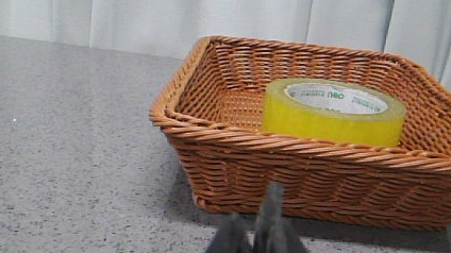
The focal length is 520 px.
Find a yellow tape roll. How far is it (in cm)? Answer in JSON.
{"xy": [296, 117], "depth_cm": 37.0}
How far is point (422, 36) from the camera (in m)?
0.762
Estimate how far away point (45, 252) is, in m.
0.282
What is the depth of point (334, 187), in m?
0.318
